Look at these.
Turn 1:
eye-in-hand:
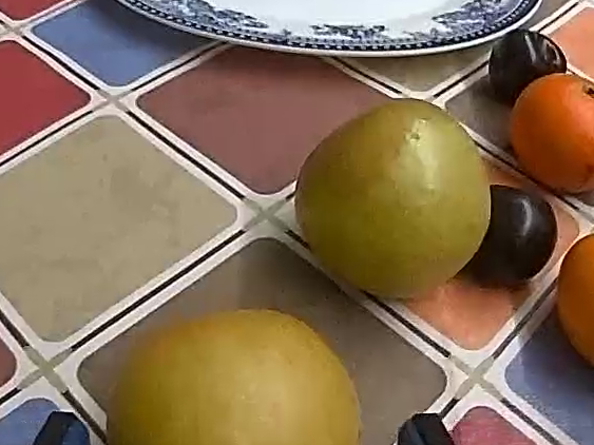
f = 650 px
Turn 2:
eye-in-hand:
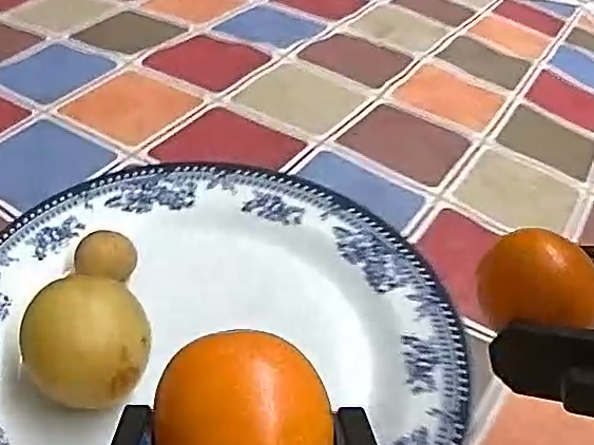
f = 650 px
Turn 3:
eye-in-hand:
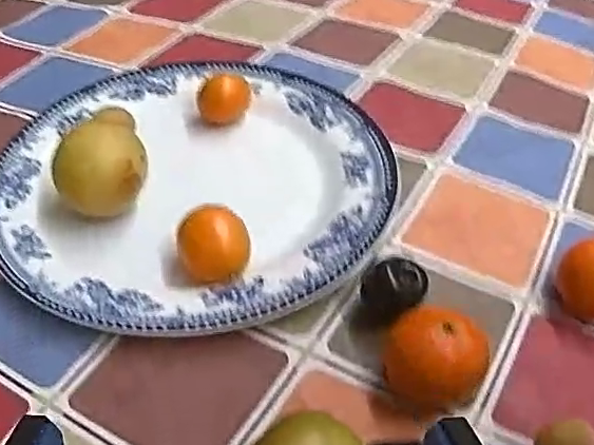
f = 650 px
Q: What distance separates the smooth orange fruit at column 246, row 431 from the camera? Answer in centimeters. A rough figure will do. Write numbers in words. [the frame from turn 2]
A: Eleven centimetres
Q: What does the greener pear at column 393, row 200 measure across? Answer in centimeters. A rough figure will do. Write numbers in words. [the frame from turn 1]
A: Five centimetres
